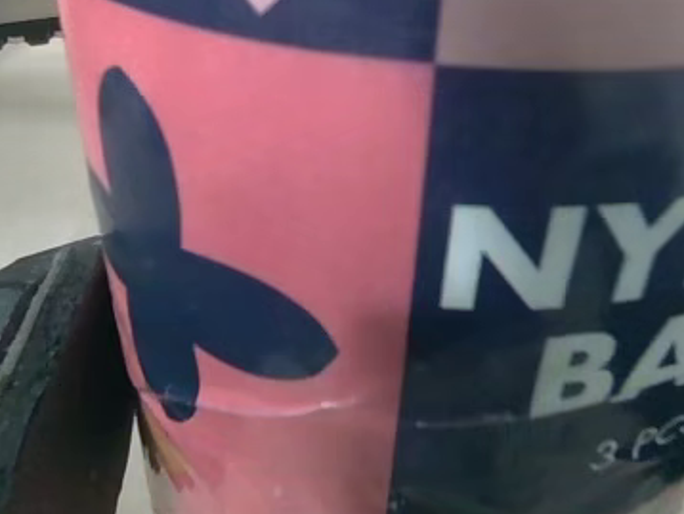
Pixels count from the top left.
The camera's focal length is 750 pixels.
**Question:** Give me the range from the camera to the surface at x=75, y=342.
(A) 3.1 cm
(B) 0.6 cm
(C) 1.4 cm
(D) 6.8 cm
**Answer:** D

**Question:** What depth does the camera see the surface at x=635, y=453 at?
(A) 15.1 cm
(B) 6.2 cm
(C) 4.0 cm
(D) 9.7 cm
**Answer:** B

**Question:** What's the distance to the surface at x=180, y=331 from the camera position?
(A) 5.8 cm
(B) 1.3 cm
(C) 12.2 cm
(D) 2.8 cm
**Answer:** A

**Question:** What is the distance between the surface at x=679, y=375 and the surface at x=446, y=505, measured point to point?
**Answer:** 2.1 cm

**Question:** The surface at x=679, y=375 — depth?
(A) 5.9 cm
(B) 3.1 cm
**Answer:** A

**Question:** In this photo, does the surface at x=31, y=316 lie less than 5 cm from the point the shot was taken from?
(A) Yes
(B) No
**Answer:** B

